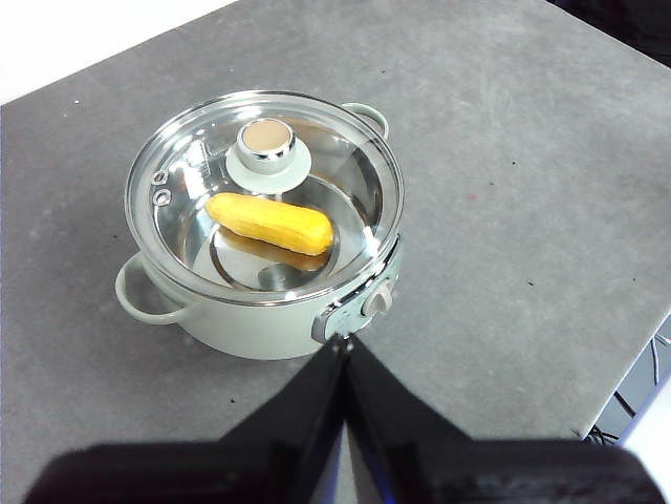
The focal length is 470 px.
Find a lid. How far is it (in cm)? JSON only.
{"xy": [289, 147], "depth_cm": 37.8}
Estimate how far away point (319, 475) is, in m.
0.09
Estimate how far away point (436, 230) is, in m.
0.57
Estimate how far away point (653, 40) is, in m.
1.34
